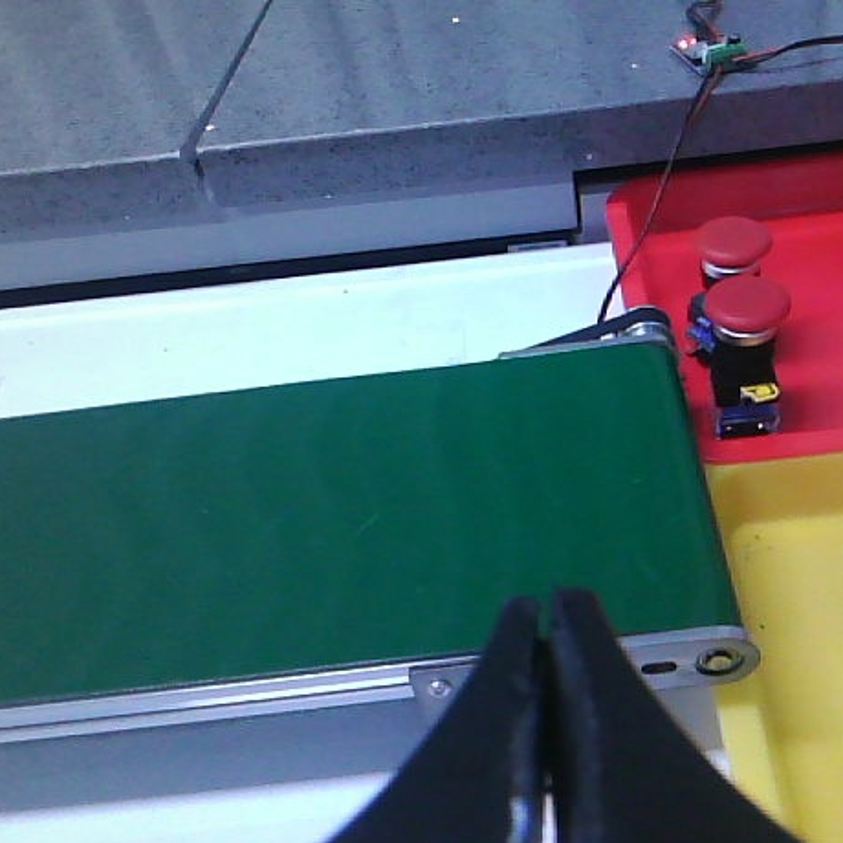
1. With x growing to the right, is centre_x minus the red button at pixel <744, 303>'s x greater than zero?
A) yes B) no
B)
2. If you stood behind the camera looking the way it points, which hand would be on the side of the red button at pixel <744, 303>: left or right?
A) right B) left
A)
